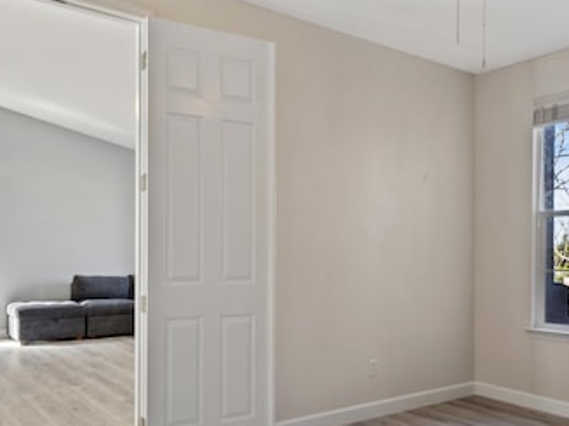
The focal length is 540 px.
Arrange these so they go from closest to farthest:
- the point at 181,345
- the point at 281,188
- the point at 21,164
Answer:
1. the point at 181,345
2. the point at 281,188
3. the point at 21,164

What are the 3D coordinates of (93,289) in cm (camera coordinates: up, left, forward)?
(-114, 284, 783)

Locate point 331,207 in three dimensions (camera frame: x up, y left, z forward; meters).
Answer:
(0.03, -0.32, 3.86)

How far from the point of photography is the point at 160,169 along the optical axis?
9.90 ft

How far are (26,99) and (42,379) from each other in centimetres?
378

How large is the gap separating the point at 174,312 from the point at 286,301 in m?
0.85

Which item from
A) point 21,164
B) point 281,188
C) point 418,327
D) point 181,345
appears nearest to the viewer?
point 181,345

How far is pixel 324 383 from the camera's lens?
12.2 ft

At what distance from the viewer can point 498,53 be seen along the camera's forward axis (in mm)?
4358

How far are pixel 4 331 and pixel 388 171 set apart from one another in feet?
19.9

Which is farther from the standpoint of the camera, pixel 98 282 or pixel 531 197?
pixel 98 282

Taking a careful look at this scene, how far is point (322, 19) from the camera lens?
150 inches

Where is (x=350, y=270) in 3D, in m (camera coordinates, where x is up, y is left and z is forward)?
(-0.42, -0.47, 3.94)

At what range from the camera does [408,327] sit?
4271mm

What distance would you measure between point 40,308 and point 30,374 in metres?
1.86

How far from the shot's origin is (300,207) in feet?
12.1

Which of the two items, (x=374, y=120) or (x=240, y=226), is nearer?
(x=240, y=226)

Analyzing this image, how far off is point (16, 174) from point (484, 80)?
20.8ft

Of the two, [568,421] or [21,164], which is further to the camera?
[21,164]

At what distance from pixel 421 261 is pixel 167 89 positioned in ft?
8.06

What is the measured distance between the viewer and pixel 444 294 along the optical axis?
4545 millimetres

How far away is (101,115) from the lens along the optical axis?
6948 millimetres

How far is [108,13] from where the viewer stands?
3002mm
